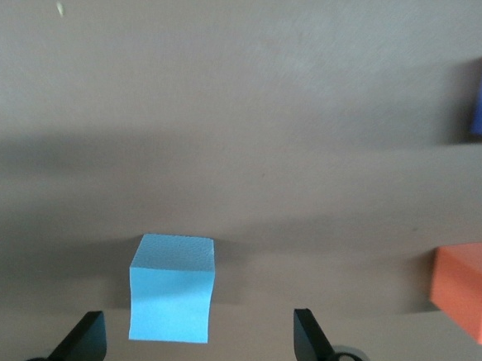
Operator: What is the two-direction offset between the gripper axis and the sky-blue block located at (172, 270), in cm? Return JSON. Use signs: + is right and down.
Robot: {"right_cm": -2.2, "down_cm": -0.5}
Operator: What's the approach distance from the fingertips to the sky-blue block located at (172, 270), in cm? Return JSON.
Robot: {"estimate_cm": 5.6}
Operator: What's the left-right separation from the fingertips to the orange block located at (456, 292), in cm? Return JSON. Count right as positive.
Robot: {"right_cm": 21.3}
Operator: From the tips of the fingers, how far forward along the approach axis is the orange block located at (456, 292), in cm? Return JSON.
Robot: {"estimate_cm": 10.1}
